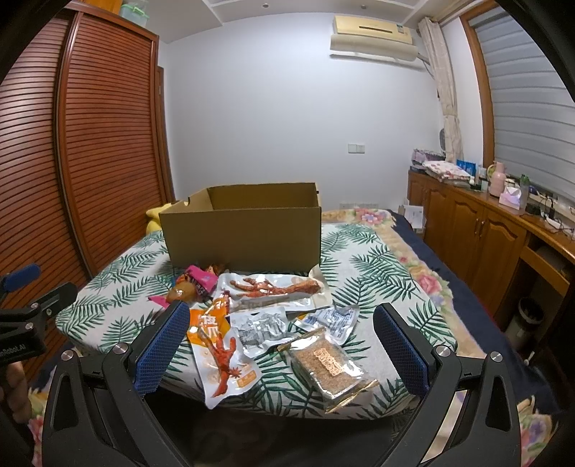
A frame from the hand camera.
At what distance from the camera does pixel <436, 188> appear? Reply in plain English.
Measured from the camera, pixel <436, 188> is 148.4 centimetres away.
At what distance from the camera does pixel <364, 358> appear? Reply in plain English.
Measured from the camera, pixel <364, 358> is 21.8 centimetres away.
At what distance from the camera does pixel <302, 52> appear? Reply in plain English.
Measured from the camera, pixel <302, 52> is 159.1 centimetres away.
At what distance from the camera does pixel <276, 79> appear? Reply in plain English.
Measured from the camera, pixel <276, 79> is 174.1 centimetres away.
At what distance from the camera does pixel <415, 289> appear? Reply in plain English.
Measured from the camera, pixel <415, 289> is 32.0 centimetres away.
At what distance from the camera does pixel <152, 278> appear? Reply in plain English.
Measured from the camera, pixel <152, 278> is 39.4 centimetres away.
